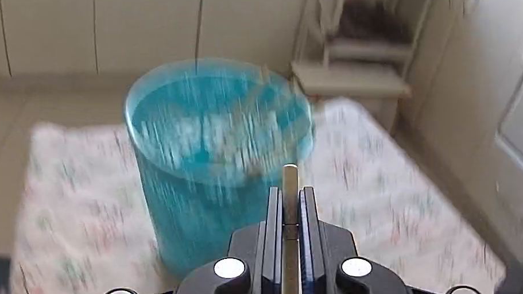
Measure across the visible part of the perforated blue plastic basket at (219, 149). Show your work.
True span: about 12.5 cm
Edge pixels: (140, 179), (313, 134)
Span in pixels = sqrt((313 - 140)^2 + (179 - 134)^2) = 179 px
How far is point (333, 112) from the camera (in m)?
0.562
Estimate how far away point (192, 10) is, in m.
1.160
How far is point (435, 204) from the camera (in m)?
0.424
